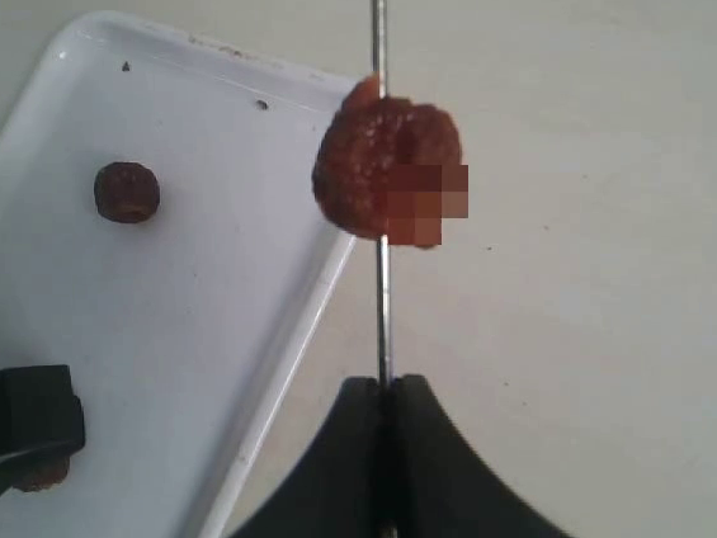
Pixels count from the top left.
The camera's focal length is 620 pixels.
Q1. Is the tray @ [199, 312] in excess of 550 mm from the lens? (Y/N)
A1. N

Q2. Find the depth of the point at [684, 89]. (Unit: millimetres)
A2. The point at [684, 89] sits about 207 mm away.

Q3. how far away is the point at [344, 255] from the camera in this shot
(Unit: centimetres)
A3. Depth: 22.9 cm.

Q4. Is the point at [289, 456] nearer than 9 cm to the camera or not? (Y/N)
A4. N

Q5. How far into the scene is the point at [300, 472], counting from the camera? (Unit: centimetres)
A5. The point at [300, 472] sits about 8.5 cm away.

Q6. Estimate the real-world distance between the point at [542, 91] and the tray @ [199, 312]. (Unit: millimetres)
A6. About 156 mm.

